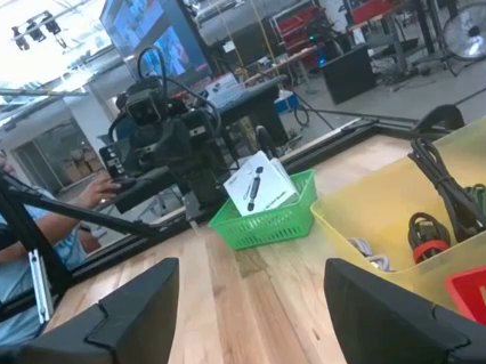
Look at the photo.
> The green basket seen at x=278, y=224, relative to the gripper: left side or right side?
right
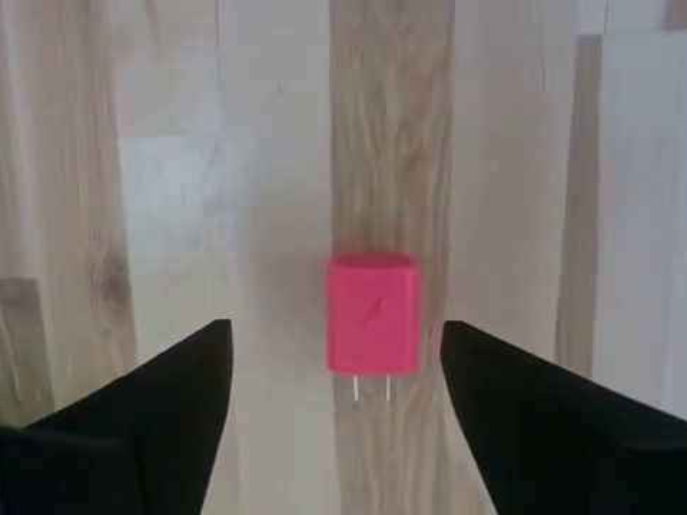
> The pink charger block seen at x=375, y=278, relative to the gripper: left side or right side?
right
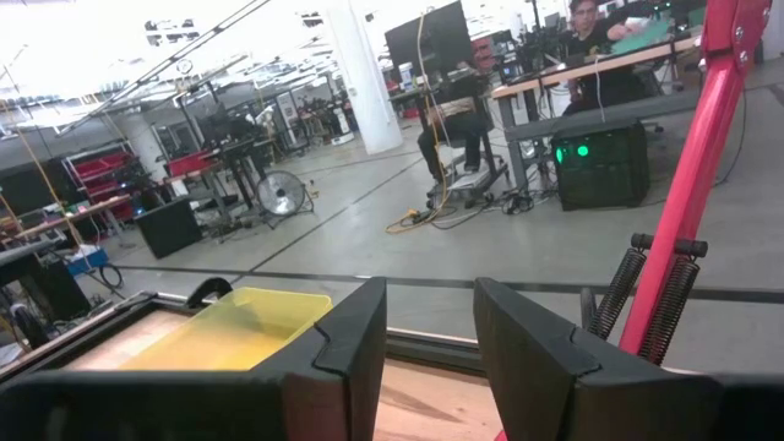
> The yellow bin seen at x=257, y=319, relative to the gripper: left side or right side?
left
